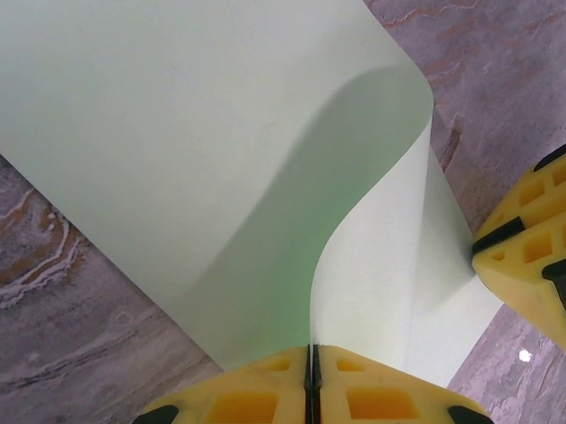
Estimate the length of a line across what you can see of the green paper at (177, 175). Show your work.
Actual span ≈ 9.1 cm
Endpoints: (23, 175), (384, 175)
Span in the image = 384 - 23 = 361 px
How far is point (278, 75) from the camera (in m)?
0.10
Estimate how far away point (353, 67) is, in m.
0.11
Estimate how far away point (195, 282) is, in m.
0.09
